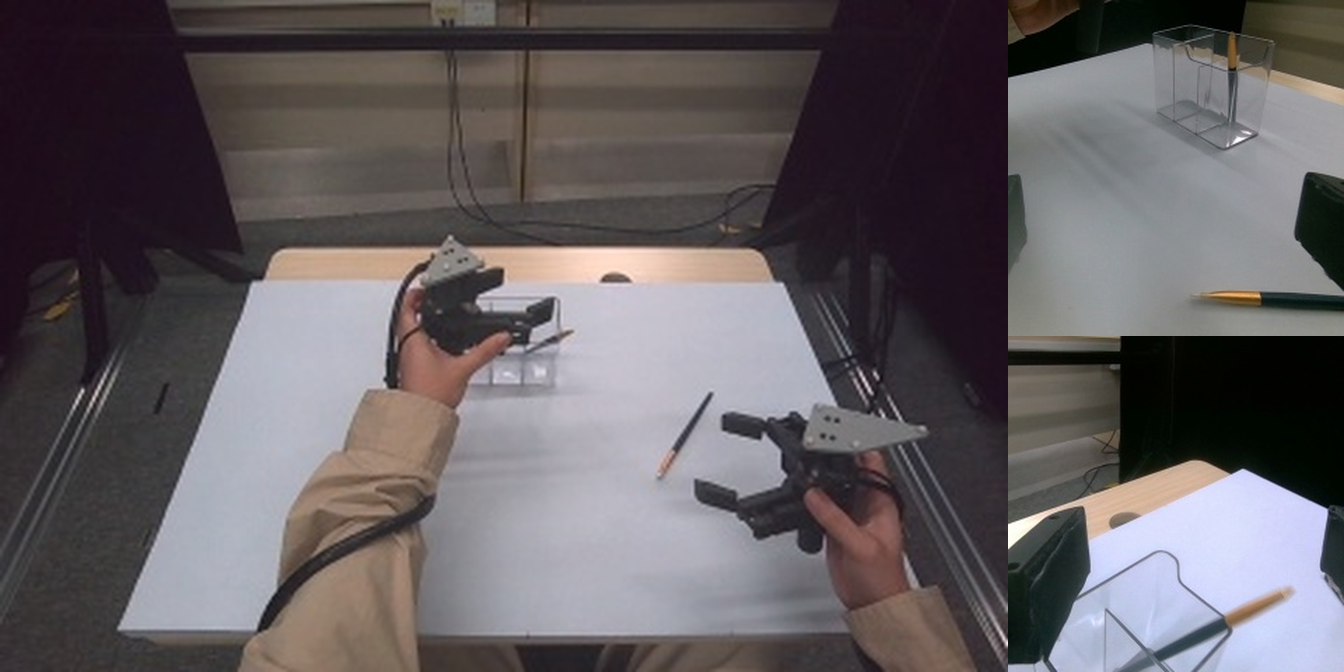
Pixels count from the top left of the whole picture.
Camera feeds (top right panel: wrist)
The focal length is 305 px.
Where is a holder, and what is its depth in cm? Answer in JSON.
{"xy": [1213, 84], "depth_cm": 29.7}
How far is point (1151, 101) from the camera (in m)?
0.439
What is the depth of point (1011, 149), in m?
0.363
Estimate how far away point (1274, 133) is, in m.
0.340
